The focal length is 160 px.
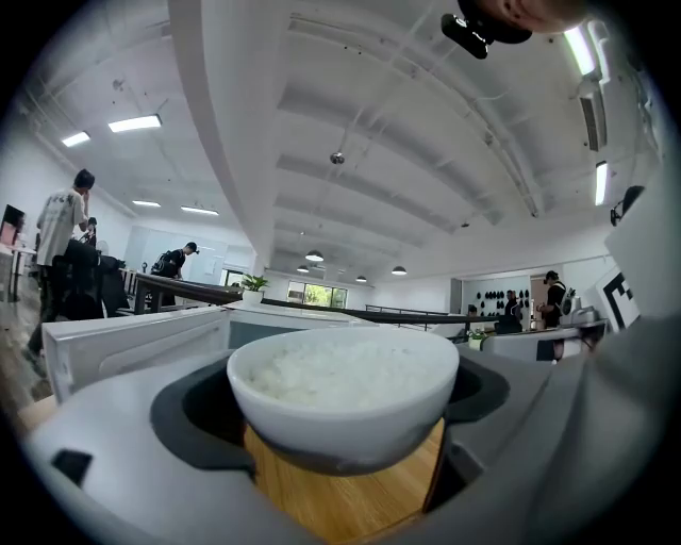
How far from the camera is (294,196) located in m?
3.963

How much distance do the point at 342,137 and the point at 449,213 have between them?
11.391ft

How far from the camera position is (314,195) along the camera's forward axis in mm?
3915

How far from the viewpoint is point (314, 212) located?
14.490 ft

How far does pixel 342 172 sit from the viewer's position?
10.388ft

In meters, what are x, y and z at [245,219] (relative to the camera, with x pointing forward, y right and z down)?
(2.428, -1.642, -0.917)

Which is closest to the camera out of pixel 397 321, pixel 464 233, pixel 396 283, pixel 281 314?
pixel 281 314

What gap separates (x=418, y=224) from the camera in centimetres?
464.1

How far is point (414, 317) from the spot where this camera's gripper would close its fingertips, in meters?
1.302

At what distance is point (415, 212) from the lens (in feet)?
13.162

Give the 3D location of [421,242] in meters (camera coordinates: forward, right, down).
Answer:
(5.676, 3.052, -1.191)

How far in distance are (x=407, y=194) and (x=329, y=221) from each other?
2.399 meters

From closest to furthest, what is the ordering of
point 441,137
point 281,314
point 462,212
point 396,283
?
point 281,314 < point 441,137 < point 462,212 < point 396,283

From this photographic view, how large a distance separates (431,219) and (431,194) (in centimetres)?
106.0

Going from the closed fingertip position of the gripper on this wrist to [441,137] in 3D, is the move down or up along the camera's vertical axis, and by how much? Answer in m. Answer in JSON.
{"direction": "up", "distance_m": 2.257}

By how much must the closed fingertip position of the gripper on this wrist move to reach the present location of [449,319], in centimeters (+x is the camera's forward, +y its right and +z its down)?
(125.9, 104.9, 40.2)

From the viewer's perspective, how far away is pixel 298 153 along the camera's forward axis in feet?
9.048

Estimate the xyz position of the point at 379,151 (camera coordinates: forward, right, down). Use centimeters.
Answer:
(249.8, 69.4, -224.2)

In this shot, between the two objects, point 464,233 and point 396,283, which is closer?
point 464,233

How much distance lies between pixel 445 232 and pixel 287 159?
528.8 cm

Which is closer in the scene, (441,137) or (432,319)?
(432,319)

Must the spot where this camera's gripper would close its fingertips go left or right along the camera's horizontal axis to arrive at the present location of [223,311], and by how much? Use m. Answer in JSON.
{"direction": "left", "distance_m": 0.284}

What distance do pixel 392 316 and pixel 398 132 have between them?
278.4 cm

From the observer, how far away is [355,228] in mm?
5060

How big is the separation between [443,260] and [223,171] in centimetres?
636.2

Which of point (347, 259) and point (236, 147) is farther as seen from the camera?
point (347, 259)

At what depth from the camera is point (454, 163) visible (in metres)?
2.324
